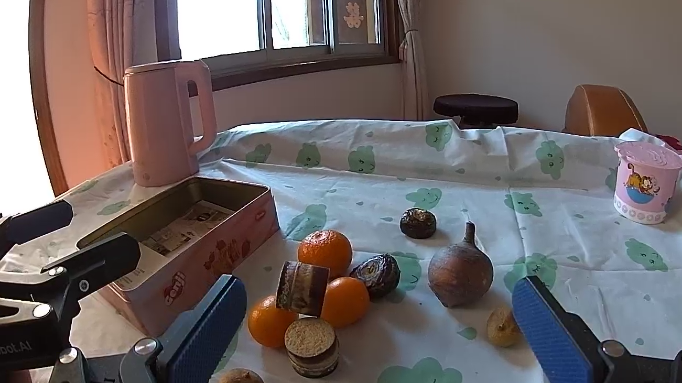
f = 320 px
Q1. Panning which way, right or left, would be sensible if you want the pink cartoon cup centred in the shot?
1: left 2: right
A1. 2

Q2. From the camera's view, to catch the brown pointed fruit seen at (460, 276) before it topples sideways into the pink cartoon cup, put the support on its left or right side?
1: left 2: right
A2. 2

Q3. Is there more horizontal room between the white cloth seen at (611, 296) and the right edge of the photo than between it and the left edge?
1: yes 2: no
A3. 2

